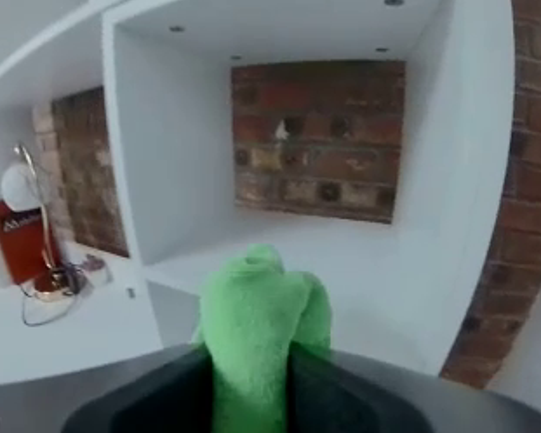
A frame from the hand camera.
| point (x=340, y=254) distance to camera | 29.5 centimetres |
| camera depth of point (x=213, y=329) | 9.4 centimetres |
| point (x=340, y=254) distance from point (x=213, y=329) | 22.5 centimetres |
| point (x=13, y=254) depth | 57.2 centimetres |
| farther object (point (x=187, y=106) | point (x=246, y=390)) | point (x=187, y=106) |
| camera depth of point (x=246, y=247) | 30.7 centimetres |
